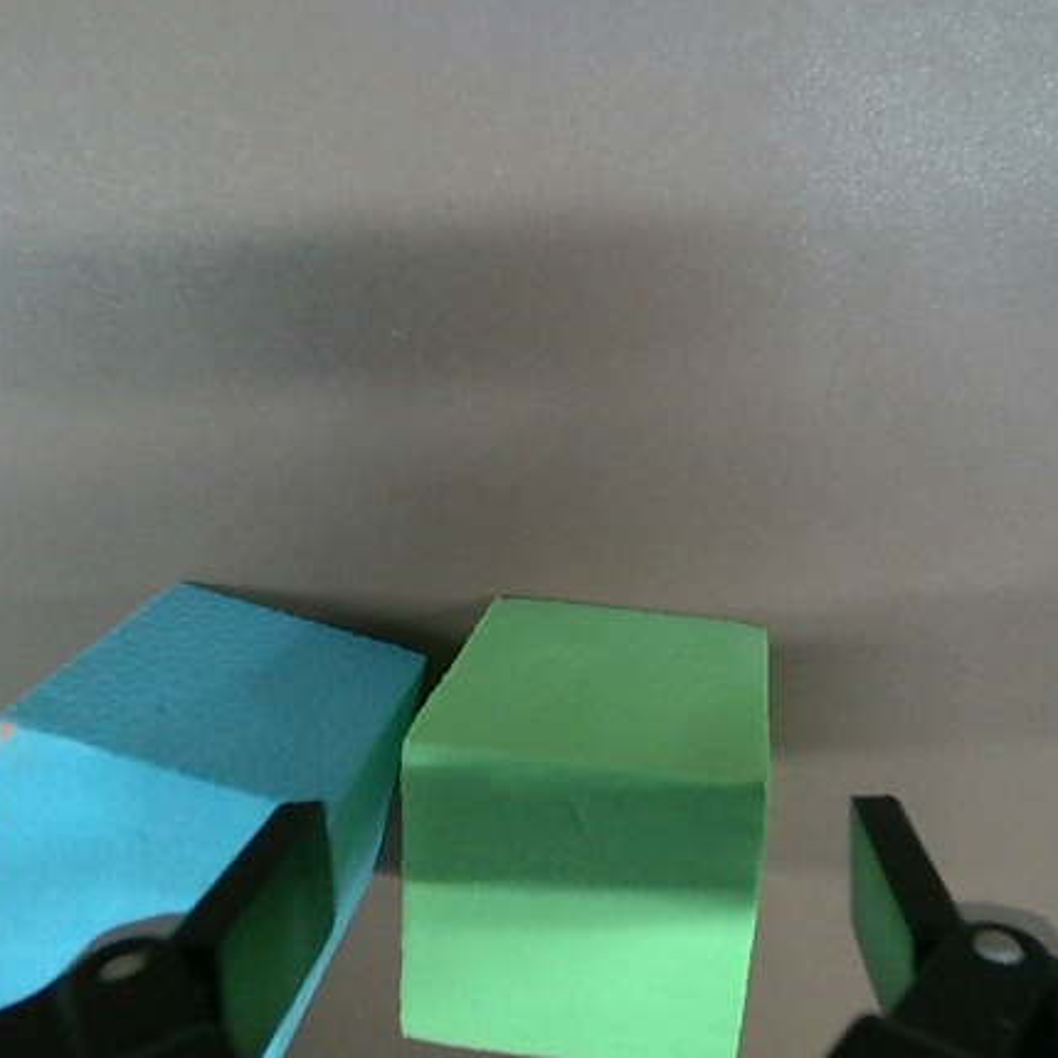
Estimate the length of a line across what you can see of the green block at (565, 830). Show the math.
Physical size ≈ 5.8 cm
Edges: (402, 816), (763, 849)
Size in pixels = √((763 - 402)² + (849 - 816)²) = 363 px
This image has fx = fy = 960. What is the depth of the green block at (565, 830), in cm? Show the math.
Depth = focal length × physical size / size in pixels = 960 × 5.8 / 363 = 15.3 cm
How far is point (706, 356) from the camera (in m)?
0.191
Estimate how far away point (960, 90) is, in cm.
17.5
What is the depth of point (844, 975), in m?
0.229
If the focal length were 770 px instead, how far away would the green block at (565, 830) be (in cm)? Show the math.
Depth = focal length × physical size / size in pixels = 770 × 5.8 / 363 = 12.3 cm
